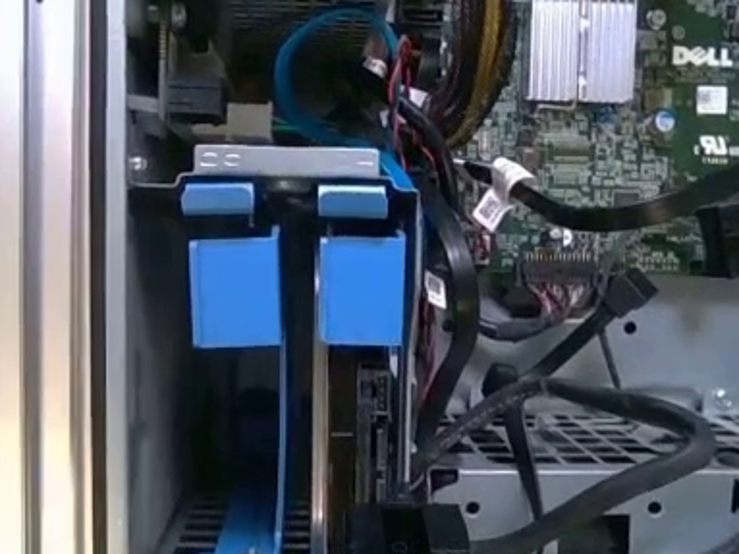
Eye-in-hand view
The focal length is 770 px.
farther item, the point at <267, 116> vs the point at <2, 429> = point at <2, 429>
the point at <471, 491> distance to camera (mm) = 247
the point at <263, 226> to the point at <572, 286> dist (mm) = 177
depth reading for the point at <520, 338> (mm) = 322
lens-to-point at <263, 226> distance (mm) = 186
